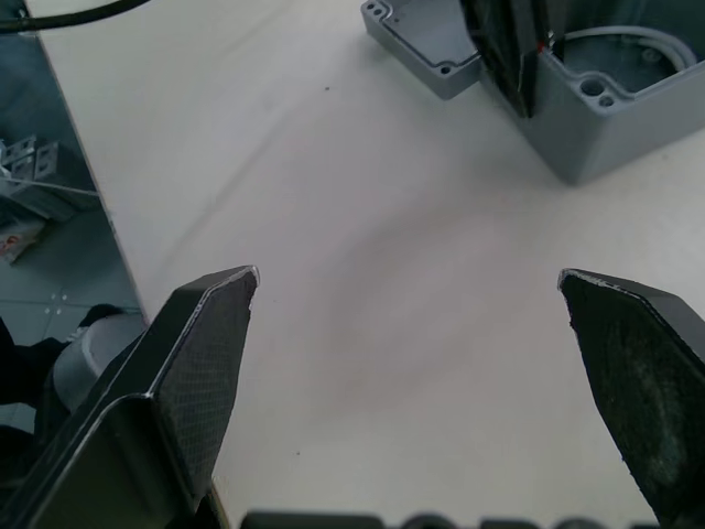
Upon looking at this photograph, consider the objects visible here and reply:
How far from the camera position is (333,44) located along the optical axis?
25.0cm

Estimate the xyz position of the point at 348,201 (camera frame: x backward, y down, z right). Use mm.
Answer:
(-202, -28, -2)

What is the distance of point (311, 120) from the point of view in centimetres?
23.0

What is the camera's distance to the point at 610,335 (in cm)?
8.2

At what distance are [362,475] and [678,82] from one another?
0.166 meters

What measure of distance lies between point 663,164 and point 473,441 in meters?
0.132

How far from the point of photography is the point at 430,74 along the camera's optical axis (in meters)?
0.207

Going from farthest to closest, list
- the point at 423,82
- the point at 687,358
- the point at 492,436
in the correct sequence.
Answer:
the point at 423,82 → the point at 492,436 → the point at 687,358

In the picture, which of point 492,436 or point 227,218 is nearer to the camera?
point 492,436

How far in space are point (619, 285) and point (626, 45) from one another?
0.162m

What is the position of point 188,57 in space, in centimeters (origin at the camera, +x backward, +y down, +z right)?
(-28.1, -13.4, -10.8)

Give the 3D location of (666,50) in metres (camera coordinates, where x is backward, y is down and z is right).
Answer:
(-0.170, -0.084, 0.125)

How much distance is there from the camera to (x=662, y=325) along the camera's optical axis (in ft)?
0.223

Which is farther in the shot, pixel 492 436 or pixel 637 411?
pixel 492 436

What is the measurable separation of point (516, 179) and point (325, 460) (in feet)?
0.448

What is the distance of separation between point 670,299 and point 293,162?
180 mm

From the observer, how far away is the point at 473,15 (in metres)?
0.157

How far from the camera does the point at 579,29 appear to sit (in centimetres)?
19.2

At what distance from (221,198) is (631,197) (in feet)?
0.614

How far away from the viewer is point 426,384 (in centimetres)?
15.9

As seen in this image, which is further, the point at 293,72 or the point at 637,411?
the point at 293,72

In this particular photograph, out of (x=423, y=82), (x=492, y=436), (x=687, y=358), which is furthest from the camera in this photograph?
(x=423, y=82)

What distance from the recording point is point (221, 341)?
0.264ft
